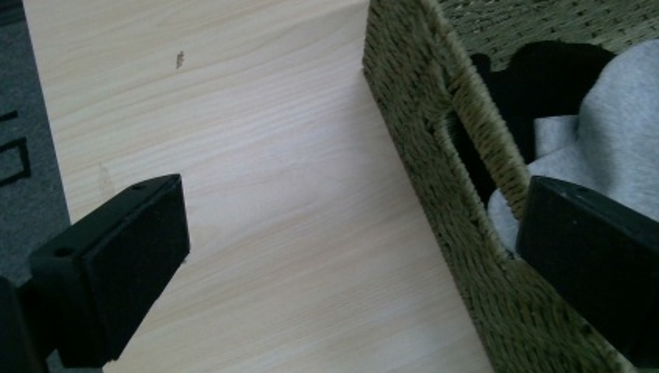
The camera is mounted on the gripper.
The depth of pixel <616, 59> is 195 mm.
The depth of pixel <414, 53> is 174 mm.
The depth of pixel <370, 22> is 213 mm.
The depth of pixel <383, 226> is 241 mm.
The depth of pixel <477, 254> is 187 mm.
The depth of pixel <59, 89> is 268 mm.
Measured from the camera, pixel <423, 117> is 192 mm away.
